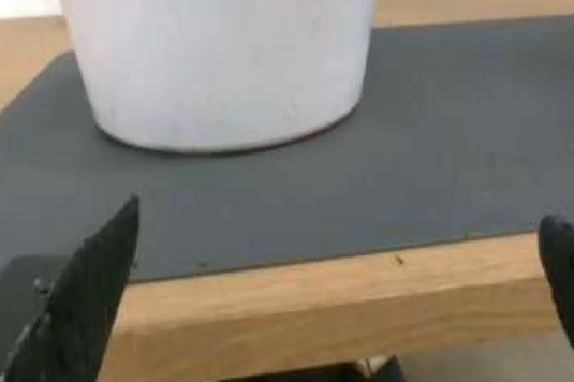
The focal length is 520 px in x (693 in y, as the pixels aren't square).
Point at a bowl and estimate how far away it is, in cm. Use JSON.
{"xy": [218, 27], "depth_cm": 27.8}
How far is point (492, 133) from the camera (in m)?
0.327
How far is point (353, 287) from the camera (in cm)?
21.2
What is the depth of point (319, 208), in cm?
25.8
